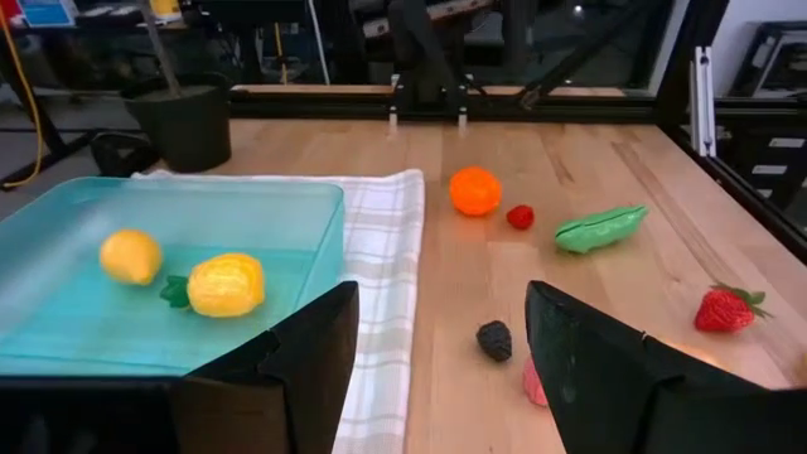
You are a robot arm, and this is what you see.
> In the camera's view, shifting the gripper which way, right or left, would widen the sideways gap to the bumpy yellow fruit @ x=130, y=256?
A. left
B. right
B.
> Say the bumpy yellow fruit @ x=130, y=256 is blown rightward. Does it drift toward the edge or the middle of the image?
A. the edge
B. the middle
B.
